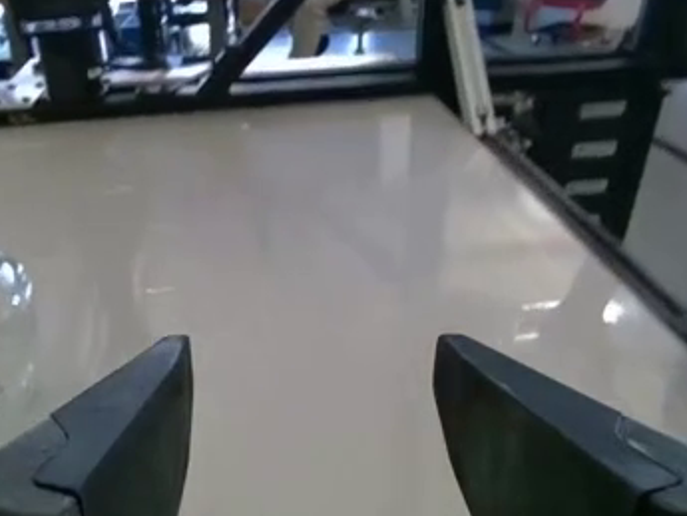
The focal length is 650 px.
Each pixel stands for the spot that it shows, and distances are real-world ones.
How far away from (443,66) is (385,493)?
0.506m

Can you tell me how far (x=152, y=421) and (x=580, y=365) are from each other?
0.274 m

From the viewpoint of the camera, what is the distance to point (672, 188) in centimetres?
258.7

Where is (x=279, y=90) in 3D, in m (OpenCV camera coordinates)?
(-0.066, -0.169, 0.647)

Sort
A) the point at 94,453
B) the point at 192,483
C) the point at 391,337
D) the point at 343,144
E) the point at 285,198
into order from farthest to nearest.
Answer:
1. the point at 343,144
2. the point at 285,198
3. the point at 391,337
4. the point at 192,483
5. the point at 94,453

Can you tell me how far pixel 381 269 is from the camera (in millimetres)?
384

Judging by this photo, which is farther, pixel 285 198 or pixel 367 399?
pixel 285 198

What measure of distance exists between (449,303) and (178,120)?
0.375 m

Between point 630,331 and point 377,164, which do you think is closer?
point 630,331

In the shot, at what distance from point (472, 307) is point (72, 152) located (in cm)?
37.8

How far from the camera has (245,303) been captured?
0.351m

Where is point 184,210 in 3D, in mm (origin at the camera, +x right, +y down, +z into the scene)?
(-114, -34, 447)

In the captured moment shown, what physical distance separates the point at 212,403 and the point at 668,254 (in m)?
2.140

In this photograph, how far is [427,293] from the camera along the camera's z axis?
0.365 m

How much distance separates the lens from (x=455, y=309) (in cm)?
35.2

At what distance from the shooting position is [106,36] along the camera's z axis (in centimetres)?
61.0

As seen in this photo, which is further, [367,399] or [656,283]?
[656,283]

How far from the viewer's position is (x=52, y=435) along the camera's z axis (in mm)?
67

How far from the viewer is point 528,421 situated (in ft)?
0.260

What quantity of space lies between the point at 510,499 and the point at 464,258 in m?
0.319

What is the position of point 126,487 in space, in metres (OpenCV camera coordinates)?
(-0.024, 0.025, 0.069)

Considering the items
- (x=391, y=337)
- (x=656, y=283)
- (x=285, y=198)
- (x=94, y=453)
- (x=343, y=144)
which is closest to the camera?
(x=94, y=453)

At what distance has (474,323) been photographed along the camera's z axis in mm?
342
